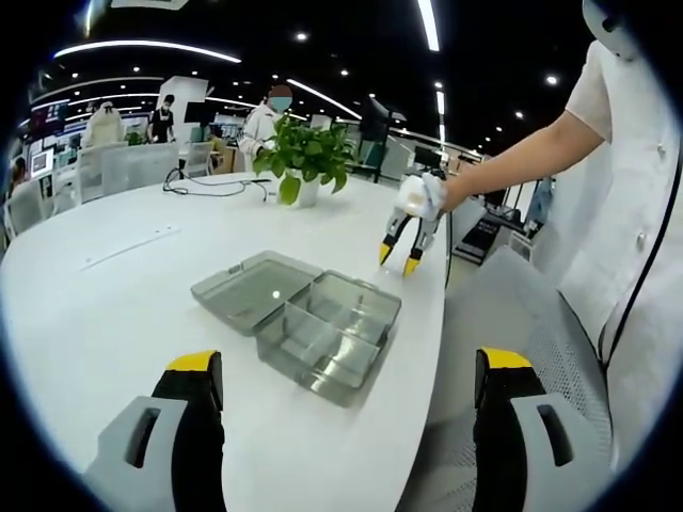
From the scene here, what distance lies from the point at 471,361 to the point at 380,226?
1.787 feet

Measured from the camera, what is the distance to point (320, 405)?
0.179m

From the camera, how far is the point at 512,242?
6.479 feet

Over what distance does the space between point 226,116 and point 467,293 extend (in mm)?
5633

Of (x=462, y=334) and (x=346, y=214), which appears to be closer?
(x=462, y=334)

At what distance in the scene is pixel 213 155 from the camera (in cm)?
264.7

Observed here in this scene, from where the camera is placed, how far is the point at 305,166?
0.652 meters

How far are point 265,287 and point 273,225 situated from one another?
11.59 inches

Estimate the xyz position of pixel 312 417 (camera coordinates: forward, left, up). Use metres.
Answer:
(0.165, 0.031, -0.150)

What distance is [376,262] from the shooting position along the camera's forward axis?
0.483 m

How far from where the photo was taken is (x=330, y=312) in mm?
309

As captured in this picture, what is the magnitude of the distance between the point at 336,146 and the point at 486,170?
470 millimetres

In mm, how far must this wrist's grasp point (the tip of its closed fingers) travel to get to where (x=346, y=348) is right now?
149

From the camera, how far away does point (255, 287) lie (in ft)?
0.929

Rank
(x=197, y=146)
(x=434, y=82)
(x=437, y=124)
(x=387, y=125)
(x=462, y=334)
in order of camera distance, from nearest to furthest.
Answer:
(x=462, y=334)
(x=387, y=125)
(x=197, y=146)
(x=434, y=82)
(x=437, y=124)

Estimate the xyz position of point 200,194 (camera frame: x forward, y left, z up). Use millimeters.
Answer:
(670, 531, 217)

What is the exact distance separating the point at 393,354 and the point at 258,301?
0.591ft

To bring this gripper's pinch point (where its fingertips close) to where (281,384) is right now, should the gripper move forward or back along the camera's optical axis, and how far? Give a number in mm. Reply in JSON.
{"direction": "forward", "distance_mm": 74}

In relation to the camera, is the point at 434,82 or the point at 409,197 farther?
the point at 434,82

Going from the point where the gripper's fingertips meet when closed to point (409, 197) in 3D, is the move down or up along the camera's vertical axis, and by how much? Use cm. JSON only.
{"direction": "up", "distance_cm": 14.7}

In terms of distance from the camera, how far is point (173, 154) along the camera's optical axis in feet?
2.623

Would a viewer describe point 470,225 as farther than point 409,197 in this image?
Yes

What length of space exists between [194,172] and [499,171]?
2987 mm

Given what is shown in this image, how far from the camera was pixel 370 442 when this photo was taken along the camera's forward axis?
150 mm

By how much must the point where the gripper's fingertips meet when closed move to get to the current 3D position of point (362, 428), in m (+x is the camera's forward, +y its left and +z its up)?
(0.048, -0.011, -0.104)

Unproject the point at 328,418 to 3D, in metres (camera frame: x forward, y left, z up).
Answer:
(0.167, 0.017, -0.153)

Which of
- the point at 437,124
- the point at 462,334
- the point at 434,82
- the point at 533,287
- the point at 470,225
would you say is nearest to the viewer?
the point at 533,287
